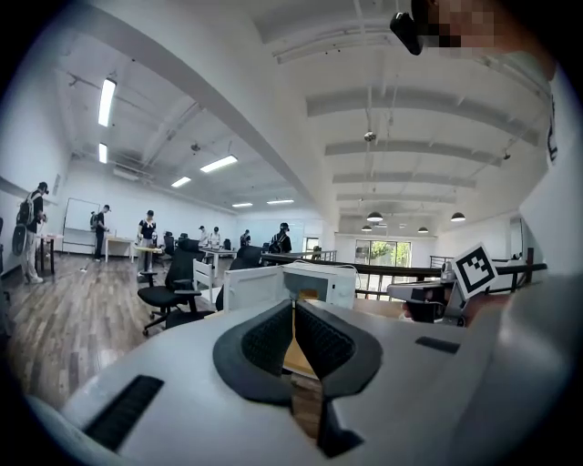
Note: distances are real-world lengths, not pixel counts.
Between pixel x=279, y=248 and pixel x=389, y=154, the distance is 3.81 m.
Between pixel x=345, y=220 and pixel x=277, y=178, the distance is 3.78 m.
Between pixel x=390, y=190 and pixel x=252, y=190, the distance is 6.02 m.
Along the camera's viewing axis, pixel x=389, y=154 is 3.02 m out.
